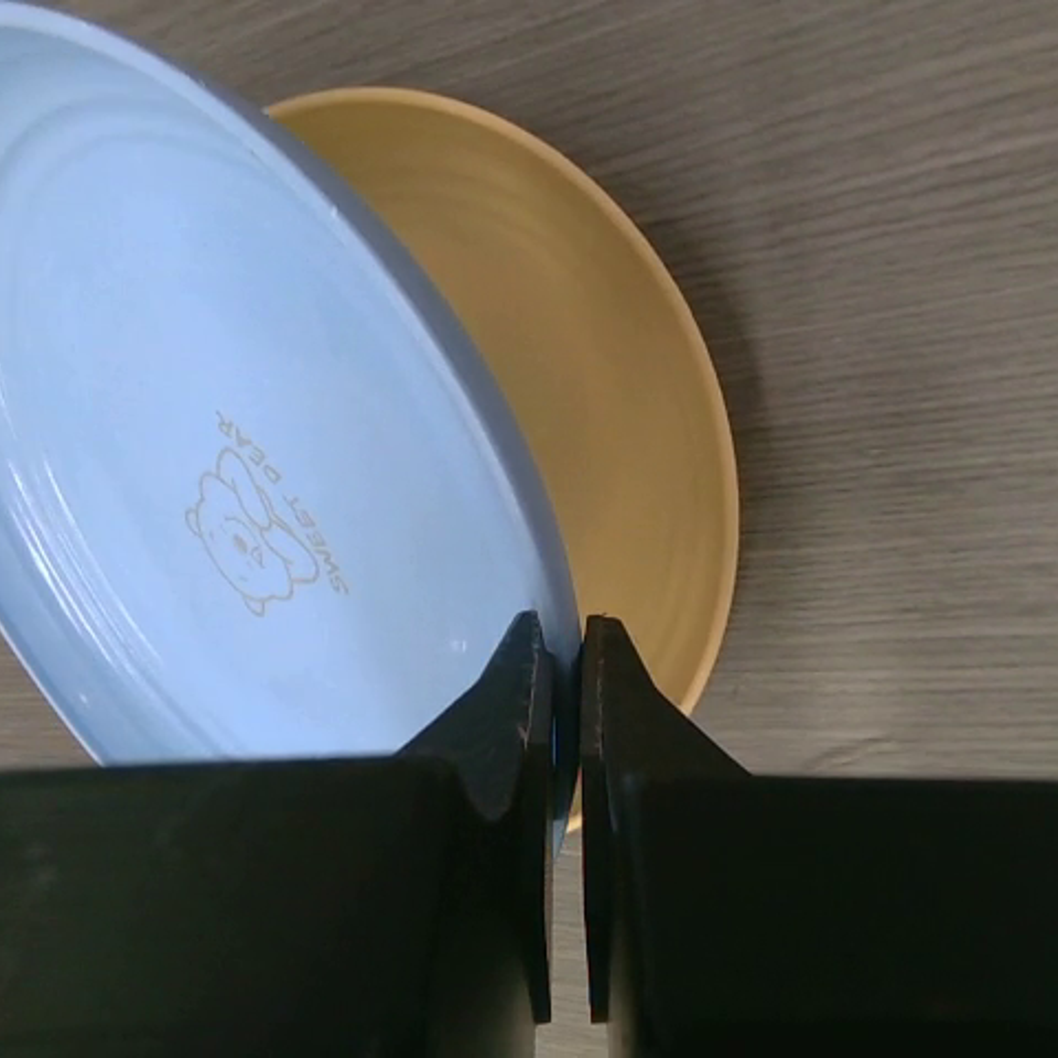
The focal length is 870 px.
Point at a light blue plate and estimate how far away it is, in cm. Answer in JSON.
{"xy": [221, 463], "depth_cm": 18.7}
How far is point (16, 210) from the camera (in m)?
0.169
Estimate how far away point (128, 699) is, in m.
0.226
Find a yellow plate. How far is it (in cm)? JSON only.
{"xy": [578, 320], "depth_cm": 21.0}
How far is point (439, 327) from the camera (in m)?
0.114
